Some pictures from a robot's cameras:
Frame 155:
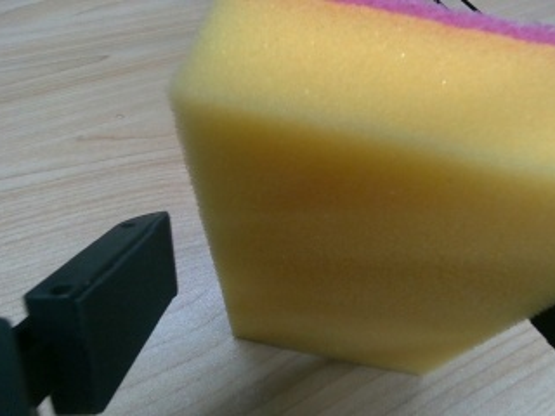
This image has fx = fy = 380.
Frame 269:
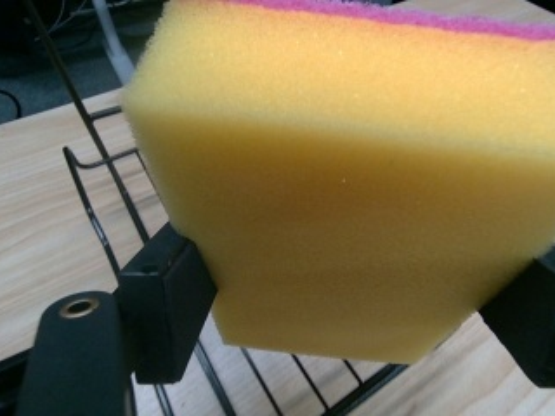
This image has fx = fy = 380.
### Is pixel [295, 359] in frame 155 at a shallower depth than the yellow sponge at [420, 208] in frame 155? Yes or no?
no

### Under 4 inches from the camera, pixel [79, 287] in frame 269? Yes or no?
no

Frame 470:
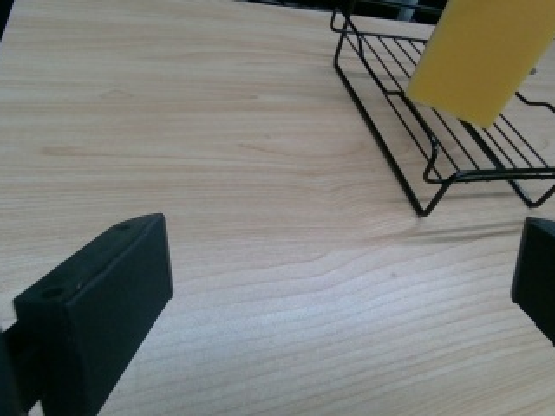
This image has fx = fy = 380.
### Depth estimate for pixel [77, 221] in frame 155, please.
6.4 inches

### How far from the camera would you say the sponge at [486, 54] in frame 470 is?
9.5 inches

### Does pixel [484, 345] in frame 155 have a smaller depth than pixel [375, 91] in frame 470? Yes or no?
yes

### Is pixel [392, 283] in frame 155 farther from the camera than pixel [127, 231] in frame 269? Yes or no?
no

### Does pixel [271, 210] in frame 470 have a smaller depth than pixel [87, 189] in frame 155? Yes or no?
no

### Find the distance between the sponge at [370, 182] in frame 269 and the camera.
2.0 inches

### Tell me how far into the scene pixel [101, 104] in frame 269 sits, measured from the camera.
12.9 inches

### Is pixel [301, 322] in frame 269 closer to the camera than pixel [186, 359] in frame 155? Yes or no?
yes

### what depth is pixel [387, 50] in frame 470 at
16.2 inches

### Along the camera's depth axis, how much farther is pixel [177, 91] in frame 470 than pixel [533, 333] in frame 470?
3.3 inches

